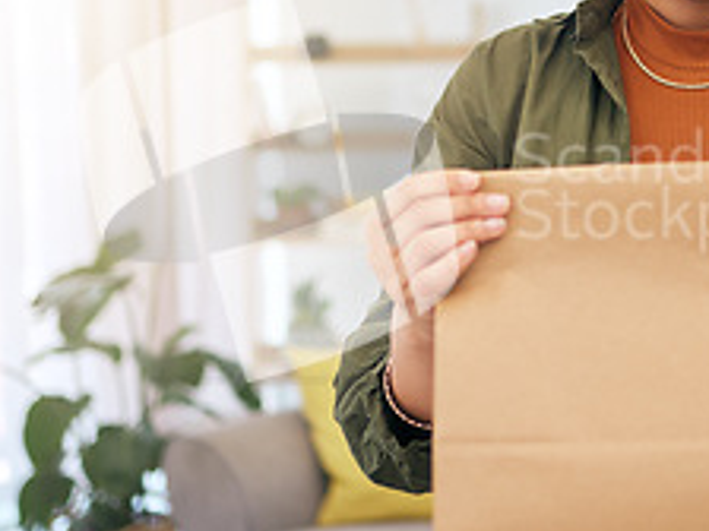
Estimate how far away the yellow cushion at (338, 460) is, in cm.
312.4
